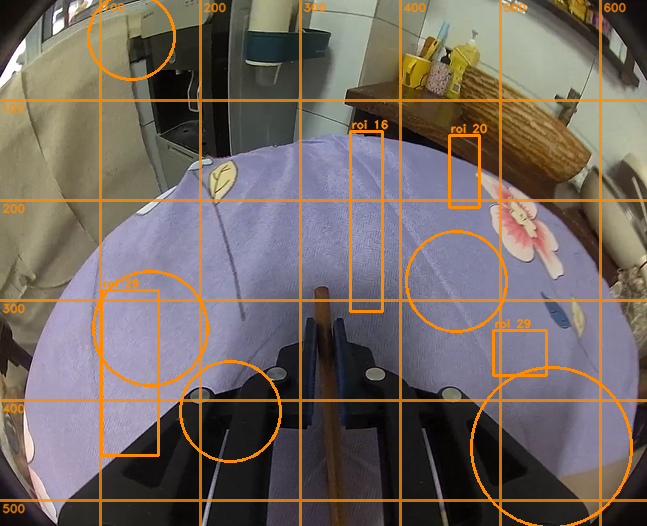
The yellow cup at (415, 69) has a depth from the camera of 0.523 meters.
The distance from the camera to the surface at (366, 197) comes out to 0.195 meters.
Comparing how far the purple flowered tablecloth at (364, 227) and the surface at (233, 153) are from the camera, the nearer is the purple flowered tablecloth at (364, 227).
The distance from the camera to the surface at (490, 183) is 0.262 meters.
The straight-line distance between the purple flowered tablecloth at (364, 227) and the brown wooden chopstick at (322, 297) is 0.070 meters.
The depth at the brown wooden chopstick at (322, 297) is 0.134 meters.
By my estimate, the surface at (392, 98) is 0.443 meters from the camera.
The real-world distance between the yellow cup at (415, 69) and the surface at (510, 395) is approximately 0.776 meters.
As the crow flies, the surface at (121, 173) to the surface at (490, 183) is 0.872 meters.
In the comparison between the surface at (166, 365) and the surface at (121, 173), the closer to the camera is the surface at (166, 365).
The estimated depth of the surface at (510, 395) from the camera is 0.118 meters.
